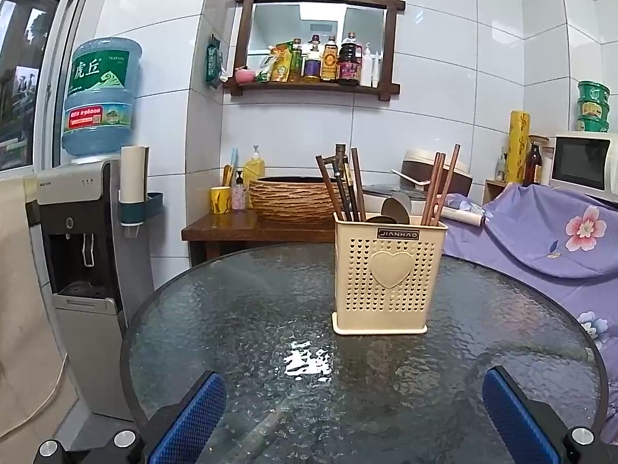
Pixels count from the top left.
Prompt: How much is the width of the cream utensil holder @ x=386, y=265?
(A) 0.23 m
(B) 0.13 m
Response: (B)

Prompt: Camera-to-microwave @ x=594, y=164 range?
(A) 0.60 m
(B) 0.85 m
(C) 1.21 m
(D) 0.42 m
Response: (B)

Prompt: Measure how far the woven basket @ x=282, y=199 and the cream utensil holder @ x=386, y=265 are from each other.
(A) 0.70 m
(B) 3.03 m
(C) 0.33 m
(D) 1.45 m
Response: (A)

